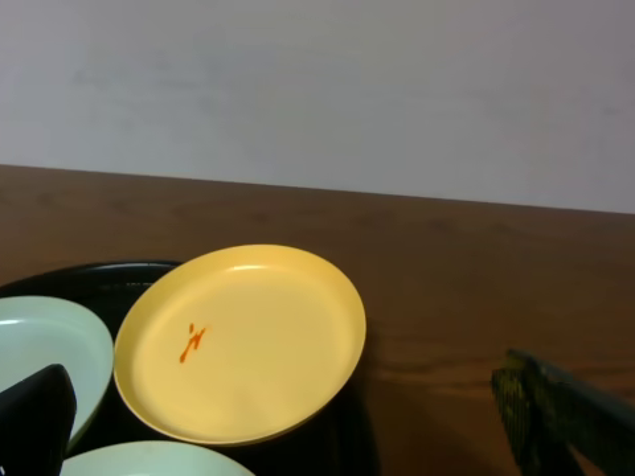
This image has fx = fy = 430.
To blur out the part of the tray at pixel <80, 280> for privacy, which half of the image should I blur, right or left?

Left

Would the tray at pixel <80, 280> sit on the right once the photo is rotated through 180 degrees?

Yes

